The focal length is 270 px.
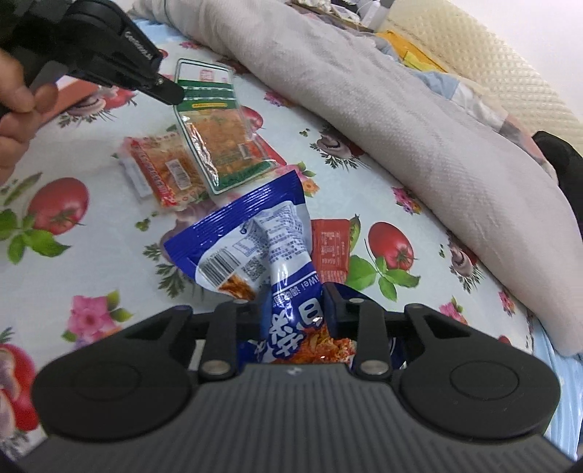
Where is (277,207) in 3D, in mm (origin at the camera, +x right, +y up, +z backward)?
(-12, 11, -165)

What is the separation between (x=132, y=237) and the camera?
202 millimetres

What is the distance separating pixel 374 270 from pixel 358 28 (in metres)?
1.594

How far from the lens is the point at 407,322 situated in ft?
0.270

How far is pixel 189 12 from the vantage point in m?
0.417

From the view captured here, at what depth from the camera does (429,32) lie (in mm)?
1183

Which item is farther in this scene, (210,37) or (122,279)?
(210,37)

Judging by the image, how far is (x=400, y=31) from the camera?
1284mm

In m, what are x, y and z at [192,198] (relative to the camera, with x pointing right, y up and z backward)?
(-0.100, 0.025, -0.245)

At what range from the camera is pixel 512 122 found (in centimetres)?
57.1

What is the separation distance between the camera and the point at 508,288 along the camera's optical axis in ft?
1.212

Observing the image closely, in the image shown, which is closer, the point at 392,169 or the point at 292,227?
the point at 292,227

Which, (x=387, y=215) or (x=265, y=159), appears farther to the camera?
(x=387, y=215)

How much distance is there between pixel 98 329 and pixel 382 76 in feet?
1.911

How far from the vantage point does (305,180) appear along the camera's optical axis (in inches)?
12.62

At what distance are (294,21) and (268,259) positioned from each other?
1.748 ft

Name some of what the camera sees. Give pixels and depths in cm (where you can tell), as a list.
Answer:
- crumpled blue snack bag [255,237]: 15.6 cm
- red-edged packet [164,171]: 24.9 cm
- small red sachet [330,251]
- vegetable-print cloth [91,255]: 17.5 cm
- green-edged clear packet [215,127]

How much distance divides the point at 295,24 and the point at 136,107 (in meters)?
0.362
